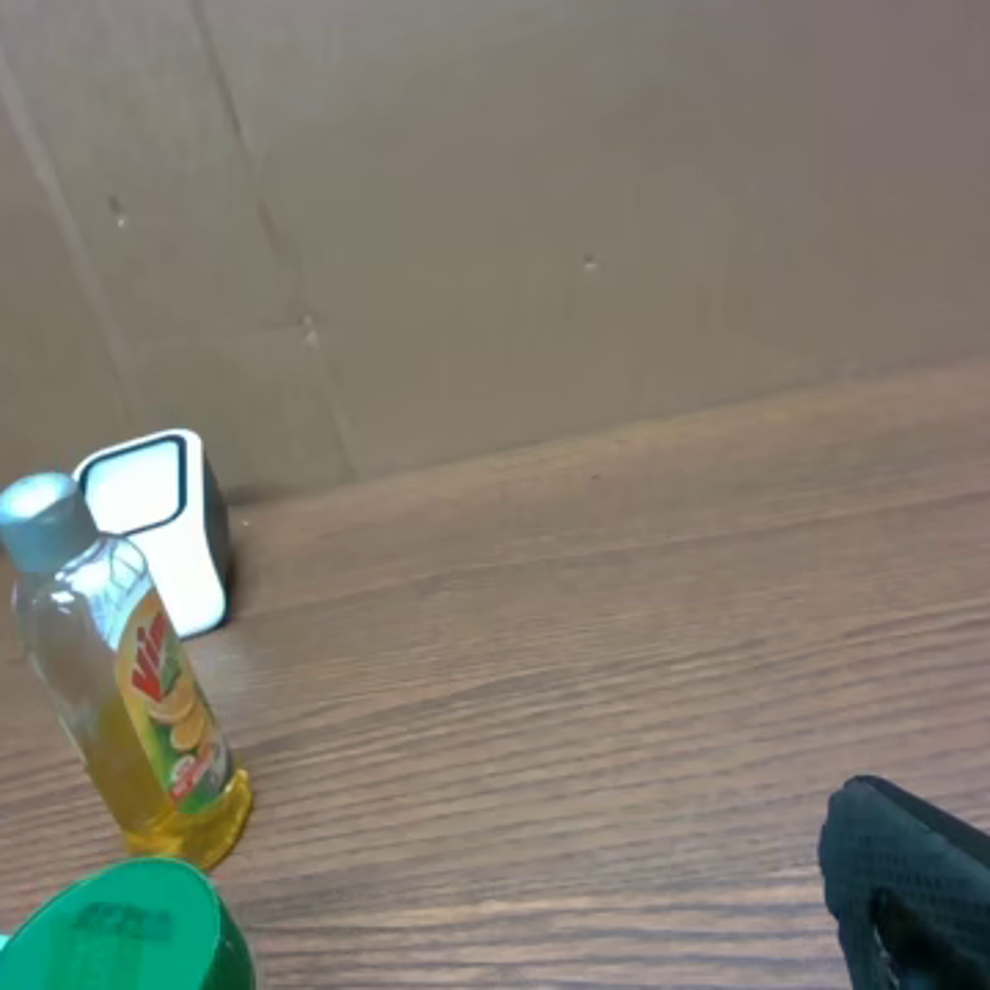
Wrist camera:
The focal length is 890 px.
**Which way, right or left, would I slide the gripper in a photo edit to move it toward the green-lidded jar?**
left

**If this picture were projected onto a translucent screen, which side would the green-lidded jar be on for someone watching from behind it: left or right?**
right

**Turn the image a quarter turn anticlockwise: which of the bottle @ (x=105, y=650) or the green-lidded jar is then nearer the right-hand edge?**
the green-lidded jar

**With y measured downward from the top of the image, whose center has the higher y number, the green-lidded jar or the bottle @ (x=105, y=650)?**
the green-lidded jar

